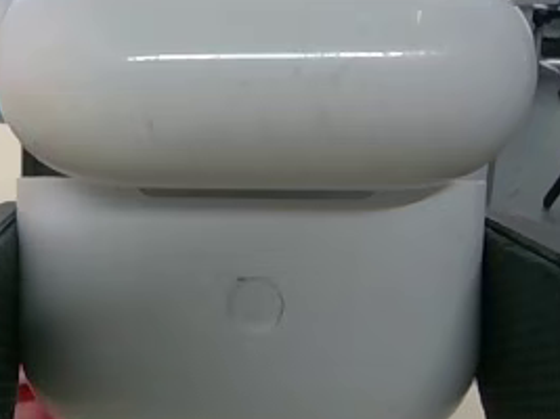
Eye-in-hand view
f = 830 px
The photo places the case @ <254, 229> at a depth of 8.4 cm.
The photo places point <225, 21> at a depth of 7.7 cm.
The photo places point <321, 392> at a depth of 8.6 cm.
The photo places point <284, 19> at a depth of 7.7 cm.
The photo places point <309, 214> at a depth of 8.4 cm.
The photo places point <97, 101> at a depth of 7.5 cm.
